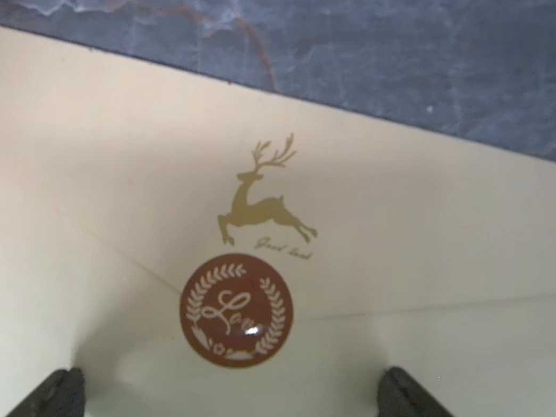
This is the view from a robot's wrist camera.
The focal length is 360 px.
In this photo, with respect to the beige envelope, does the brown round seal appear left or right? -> right
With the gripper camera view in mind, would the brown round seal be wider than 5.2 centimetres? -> no
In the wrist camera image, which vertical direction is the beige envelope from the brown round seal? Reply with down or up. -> up
